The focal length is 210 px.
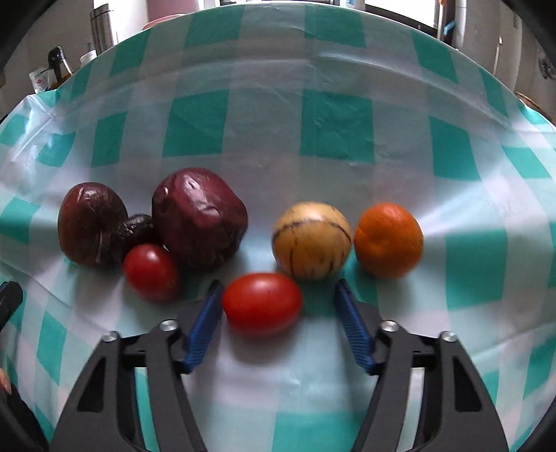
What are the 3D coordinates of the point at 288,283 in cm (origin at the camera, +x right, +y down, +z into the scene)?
(0.4, 2.6, 10.2)

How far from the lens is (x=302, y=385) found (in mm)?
89

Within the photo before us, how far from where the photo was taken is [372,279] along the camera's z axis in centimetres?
12.6

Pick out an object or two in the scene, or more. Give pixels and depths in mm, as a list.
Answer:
- cloth (334, 146): 142 mm
- melon (311, 240): 103 mm
- tomato (261, 303): 93 mm
- orange (388, 240): 104 mm

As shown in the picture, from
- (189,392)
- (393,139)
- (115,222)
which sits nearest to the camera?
(189,392)

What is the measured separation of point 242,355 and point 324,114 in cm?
16.7

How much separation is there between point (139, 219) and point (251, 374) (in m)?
0.113

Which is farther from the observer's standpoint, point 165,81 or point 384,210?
point 165,81

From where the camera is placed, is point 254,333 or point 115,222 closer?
point 254,333

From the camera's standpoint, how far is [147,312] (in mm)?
113

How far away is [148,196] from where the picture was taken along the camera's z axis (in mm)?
154

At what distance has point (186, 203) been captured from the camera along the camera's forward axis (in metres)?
0.100

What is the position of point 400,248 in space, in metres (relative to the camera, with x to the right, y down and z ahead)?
(0.066, 0.010, 0.102)

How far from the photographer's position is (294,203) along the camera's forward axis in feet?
0.480

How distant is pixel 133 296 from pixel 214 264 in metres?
0.072

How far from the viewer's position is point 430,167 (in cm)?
13.8

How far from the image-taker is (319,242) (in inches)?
4.03

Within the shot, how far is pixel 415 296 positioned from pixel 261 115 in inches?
6.59
